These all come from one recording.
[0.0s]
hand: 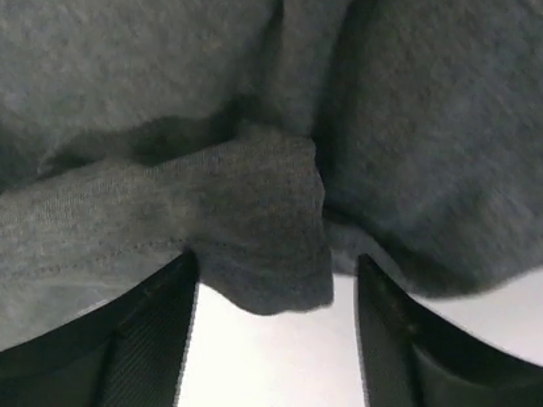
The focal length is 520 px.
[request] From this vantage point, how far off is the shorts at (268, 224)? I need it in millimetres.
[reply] roughly 141 millimetres
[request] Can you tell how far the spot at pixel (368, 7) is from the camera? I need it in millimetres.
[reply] roughly 124 millimetres
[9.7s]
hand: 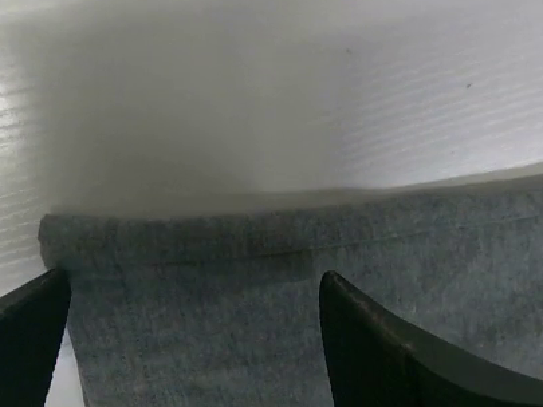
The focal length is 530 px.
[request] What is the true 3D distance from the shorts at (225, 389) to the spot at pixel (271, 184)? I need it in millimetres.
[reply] roughly 72 millimetres
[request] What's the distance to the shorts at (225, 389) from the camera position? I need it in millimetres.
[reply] roughly 174 millimetres
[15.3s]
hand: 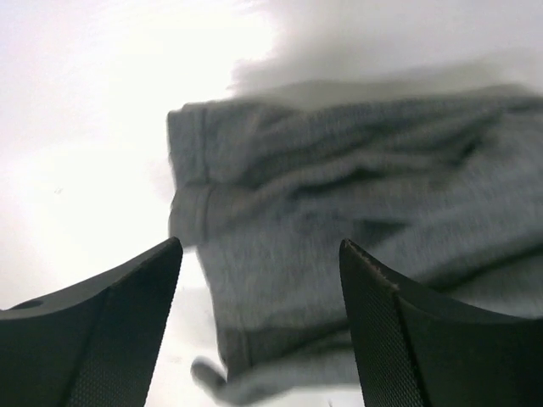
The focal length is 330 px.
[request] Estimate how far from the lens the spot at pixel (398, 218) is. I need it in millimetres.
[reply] roughly 180 millimetres
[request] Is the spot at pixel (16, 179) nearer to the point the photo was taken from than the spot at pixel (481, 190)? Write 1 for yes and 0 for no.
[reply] 0
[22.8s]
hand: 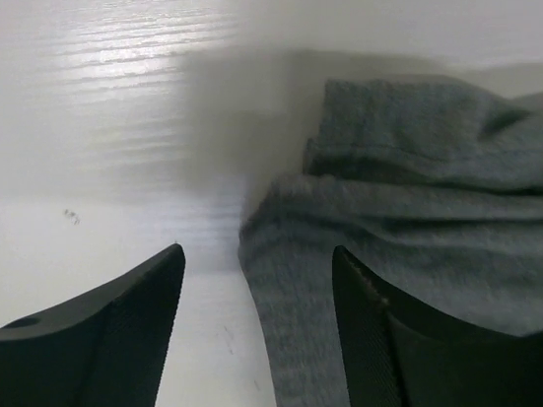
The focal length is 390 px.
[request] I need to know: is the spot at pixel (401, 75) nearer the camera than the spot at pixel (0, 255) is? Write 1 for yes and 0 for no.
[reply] 1
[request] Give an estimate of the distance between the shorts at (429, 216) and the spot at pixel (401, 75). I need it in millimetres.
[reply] roughly 57 millimetres
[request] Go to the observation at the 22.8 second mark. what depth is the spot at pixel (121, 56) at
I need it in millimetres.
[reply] roughly 143 millimetres
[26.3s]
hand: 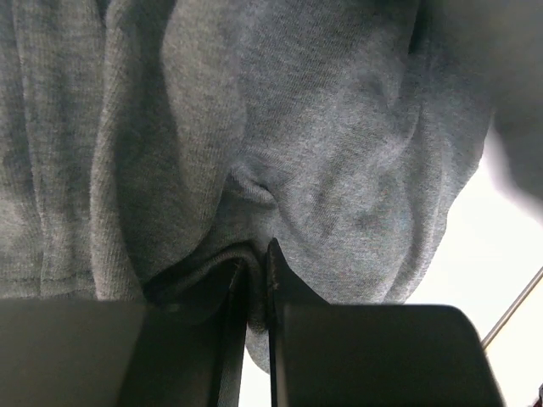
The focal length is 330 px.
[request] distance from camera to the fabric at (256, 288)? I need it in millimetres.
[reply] roughly 132 millimetres
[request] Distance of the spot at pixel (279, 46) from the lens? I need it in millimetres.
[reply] roughly 123 millimetres
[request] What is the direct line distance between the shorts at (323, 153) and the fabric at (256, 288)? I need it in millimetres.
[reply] roughly 65 millimetres
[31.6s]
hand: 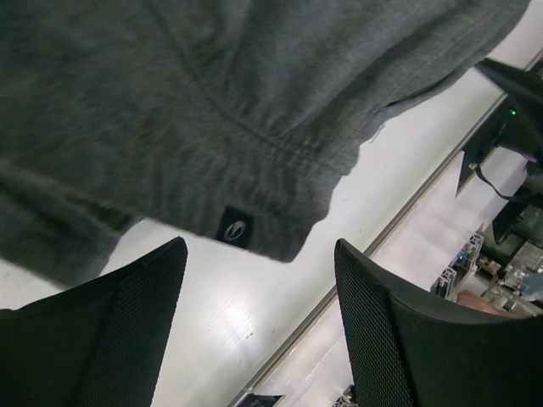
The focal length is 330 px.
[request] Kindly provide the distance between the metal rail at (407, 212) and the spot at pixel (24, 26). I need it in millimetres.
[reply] roughly 415 millimetres
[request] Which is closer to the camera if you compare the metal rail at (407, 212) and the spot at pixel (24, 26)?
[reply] the spot at pixel (24, 26)
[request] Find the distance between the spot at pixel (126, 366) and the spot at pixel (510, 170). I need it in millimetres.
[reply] roughly 836 millimetres
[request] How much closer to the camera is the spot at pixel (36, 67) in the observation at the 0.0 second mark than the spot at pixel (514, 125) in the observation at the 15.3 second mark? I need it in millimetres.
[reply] 23 millimetres
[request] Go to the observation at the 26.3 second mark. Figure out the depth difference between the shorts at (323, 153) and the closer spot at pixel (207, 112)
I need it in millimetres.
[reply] roughly 39 millimetres
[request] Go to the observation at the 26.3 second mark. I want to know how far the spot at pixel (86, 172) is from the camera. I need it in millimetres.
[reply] roughly 106 millimetres
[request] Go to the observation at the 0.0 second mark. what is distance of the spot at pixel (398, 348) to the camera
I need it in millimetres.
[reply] roughly 84 millimetres
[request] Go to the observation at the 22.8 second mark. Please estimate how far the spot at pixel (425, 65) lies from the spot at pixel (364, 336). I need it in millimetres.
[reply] roughly 106 millimetres
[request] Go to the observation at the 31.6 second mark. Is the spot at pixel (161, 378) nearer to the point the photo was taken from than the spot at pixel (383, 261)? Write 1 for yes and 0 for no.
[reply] 1
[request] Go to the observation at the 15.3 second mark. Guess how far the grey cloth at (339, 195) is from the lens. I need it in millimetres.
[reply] roughly 184 millimetres
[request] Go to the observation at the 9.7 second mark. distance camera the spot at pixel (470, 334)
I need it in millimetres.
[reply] roughly 191 millimetres
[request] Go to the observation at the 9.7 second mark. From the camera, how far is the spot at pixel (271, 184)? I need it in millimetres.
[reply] roughly 157 millimetres
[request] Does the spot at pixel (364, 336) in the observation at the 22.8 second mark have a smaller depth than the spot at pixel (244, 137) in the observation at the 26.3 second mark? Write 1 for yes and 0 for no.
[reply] 1
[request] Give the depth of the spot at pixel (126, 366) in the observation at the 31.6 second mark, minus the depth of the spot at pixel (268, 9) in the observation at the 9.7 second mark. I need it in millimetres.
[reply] -52 millimetres
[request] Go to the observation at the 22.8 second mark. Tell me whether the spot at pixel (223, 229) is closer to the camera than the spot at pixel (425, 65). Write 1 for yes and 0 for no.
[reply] 0
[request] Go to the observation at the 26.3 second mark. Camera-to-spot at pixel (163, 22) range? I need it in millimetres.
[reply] roughly 100 millimetres
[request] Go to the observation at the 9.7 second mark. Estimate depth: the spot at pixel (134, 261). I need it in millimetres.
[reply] roughly 152 millimetres
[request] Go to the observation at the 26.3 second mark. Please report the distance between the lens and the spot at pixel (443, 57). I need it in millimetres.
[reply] roughly 163 millimetres
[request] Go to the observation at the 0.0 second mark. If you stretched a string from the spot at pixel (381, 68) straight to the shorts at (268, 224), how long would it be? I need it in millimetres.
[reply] roughly 50 millimetres
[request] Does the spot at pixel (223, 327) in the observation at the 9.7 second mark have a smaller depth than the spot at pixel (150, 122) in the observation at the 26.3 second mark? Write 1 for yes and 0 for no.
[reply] 0
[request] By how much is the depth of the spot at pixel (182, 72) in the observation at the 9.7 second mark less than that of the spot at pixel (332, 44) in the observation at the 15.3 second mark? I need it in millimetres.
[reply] 28 millimetres
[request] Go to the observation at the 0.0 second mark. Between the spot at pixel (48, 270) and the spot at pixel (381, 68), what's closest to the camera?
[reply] the spot at pixel (381, 68)
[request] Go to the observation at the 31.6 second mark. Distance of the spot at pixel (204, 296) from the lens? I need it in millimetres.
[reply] roughly 245 millimetres
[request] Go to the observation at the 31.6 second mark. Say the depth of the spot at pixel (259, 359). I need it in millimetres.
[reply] roughly 370 millimetres
